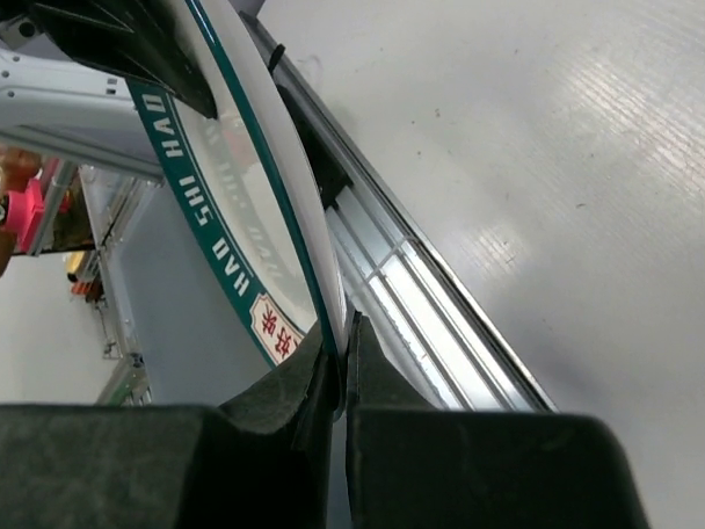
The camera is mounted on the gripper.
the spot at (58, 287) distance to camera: 262.5 centimetres
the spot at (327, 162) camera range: 51.3 centimetres
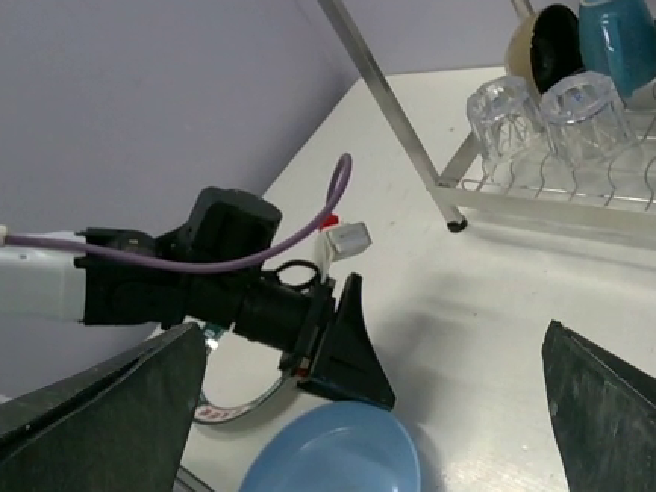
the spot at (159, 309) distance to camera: 48.6 centimetres
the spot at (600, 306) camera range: 52.2 centimetres
